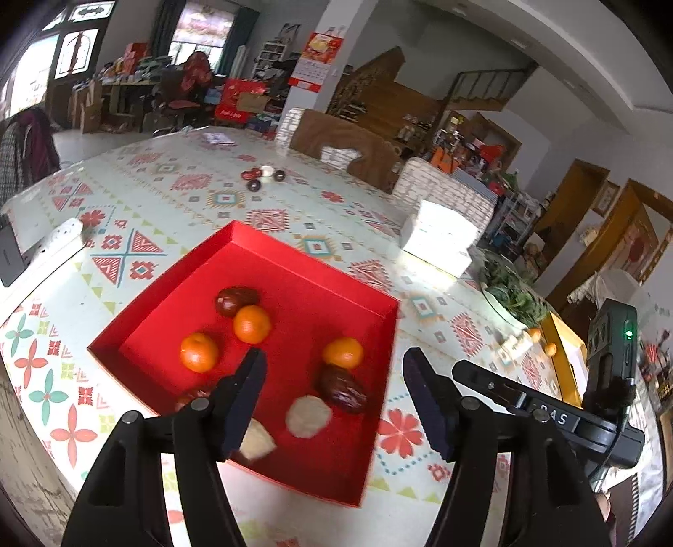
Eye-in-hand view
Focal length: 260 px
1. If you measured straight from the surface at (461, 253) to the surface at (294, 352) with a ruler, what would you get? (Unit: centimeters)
38.4 cm
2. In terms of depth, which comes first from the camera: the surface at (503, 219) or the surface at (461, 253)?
the surface at (461, 253)
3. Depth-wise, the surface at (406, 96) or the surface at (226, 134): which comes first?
the surface at (226, 134)
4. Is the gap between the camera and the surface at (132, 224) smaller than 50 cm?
yes
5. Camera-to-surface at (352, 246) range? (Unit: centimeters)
42.4 cm
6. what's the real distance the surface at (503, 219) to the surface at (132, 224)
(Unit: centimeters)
423.8 cm
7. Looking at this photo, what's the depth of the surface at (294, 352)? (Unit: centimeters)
24.0 cm
